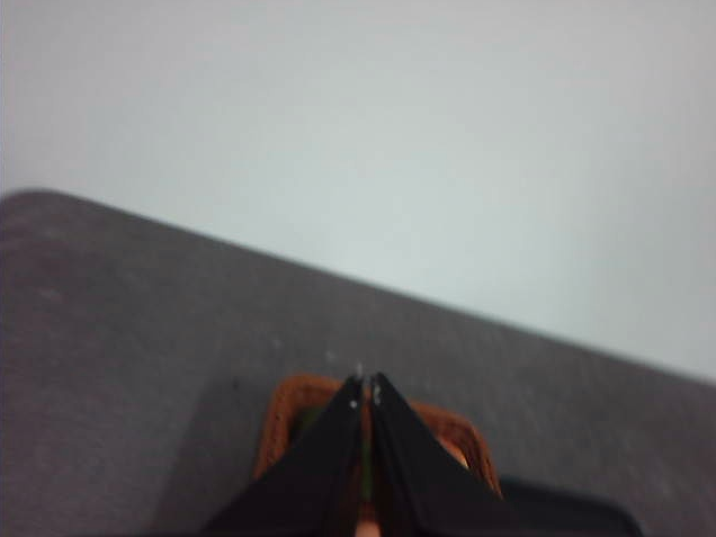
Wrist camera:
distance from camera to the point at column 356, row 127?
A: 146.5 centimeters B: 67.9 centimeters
B: 67.9 centimeters
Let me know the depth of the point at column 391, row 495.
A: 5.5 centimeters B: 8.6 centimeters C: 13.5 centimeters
B: 8.6 centimeters
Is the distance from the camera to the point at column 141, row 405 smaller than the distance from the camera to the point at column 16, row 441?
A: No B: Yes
A: No
